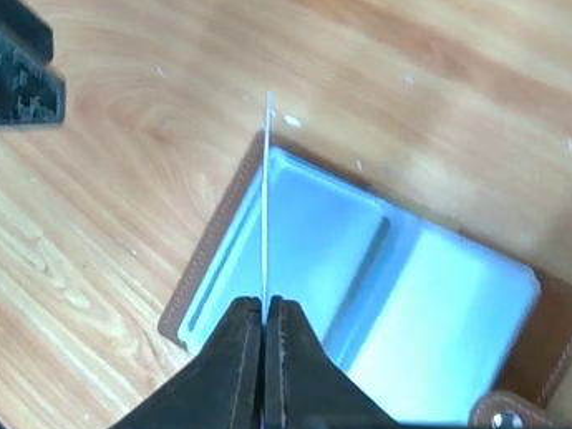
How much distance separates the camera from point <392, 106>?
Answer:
~29.9 cm
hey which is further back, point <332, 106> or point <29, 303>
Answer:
point <29, 303>
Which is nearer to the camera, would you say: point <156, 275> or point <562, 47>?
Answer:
point <562, 47>
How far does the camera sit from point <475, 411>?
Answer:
~23.6 cm
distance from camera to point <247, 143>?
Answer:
~32.6 cm
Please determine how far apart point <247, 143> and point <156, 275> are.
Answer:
~7.6 cm
